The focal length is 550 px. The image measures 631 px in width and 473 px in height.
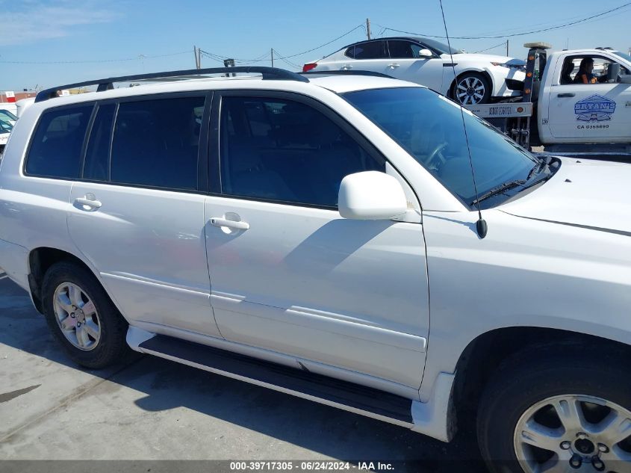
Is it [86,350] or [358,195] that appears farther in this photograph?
[86,350]

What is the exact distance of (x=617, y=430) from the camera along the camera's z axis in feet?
7.00

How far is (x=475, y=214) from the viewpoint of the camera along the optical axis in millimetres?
2311

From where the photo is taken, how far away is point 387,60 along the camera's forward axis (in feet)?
35.8

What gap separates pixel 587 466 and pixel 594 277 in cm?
84

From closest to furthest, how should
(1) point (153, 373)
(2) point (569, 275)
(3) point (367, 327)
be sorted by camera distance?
1. (2) point (569, 275)
2. (3) point (367, 327)
3. (1) point (153, 373)

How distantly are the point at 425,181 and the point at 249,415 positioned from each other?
181 centimetres

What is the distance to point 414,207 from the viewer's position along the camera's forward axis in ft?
7.79

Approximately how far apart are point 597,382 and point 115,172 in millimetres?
2843

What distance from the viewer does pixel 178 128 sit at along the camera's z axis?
322cm

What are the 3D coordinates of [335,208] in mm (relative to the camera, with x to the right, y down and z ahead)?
(94, -128, 2564)

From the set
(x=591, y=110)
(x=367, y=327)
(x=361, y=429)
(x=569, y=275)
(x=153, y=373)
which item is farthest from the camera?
(x=591, y=110)

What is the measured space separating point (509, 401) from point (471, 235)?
69 cm

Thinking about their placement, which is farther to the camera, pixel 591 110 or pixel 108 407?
pixel 591 110

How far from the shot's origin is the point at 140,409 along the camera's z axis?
3424mm

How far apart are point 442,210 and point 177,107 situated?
69.0 inches

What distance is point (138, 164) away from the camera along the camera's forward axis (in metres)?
3.36

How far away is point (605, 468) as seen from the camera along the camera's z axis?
2.22 meters

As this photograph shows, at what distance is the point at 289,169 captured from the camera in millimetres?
2805

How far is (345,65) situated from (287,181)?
364 inches

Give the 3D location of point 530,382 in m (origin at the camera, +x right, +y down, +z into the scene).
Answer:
(0.85, 0.58, 2.19)

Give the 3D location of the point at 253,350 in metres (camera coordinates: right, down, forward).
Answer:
(-0.34, 0.62, 3.01)

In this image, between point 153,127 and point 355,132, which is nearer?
point 355,132
